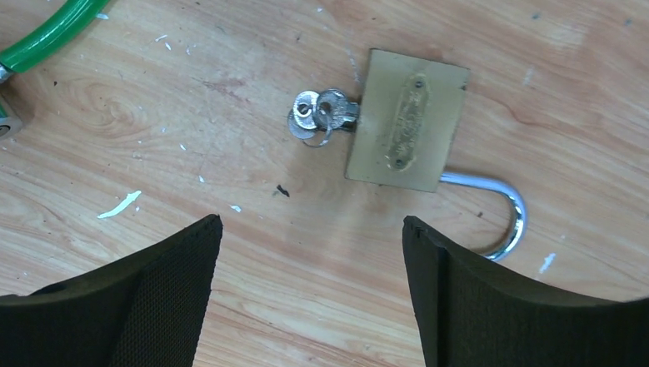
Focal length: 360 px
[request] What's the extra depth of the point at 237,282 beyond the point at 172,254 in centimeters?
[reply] 12.8
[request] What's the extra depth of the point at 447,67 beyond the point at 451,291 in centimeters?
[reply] 8.2
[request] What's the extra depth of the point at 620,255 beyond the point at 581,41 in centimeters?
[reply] 3.4
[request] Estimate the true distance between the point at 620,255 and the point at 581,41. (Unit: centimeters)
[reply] 13.1
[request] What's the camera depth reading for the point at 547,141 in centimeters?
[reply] 19.6
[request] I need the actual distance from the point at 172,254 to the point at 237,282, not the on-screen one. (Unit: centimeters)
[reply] 13.5
